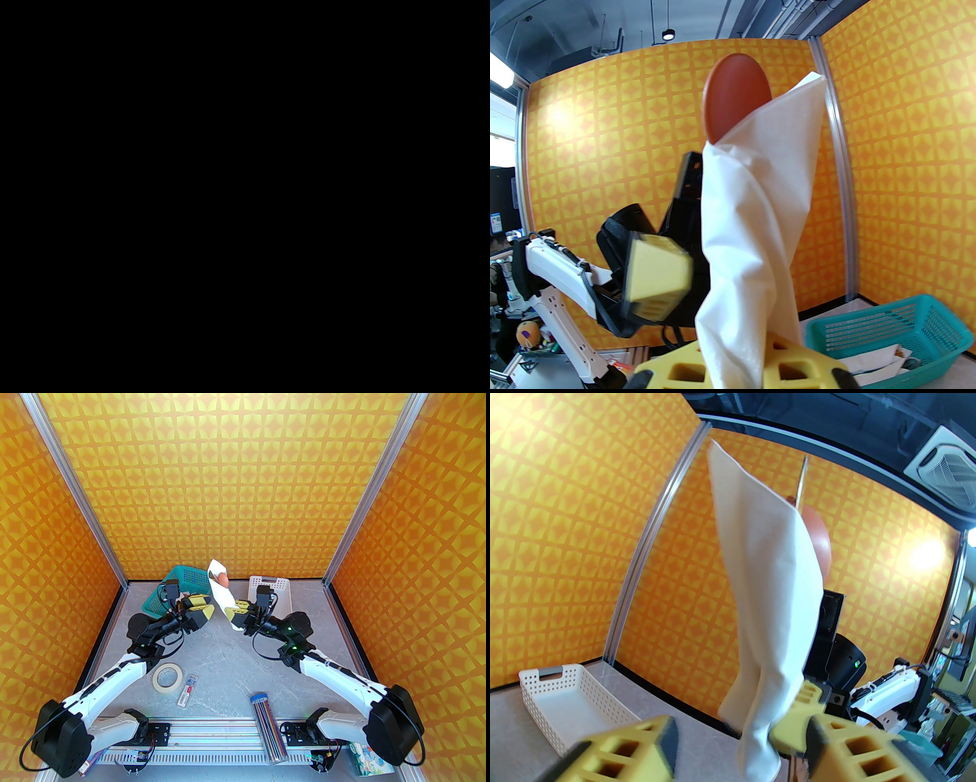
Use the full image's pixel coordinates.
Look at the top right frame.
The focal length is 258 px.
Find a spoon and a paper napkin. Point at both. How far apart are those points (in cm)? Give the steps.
Spoon: pixel (736, 99), depth ≈ 8.8 cm
Paper napkin: pixel (756, 228), depth ≈ 8.0 cm
Offset across the image ≈ 4.7 cm
Depth offset = 8.8 - 8.0 = 0.8 cm
Straight-line distance = √(offset across the image² + depth offset²) = √(4.7² + 0.8²) = 4.8 cm
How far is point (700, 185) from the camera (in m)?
0.204
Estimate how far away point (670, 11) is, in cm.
222.3
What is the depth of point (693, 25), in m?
2.610
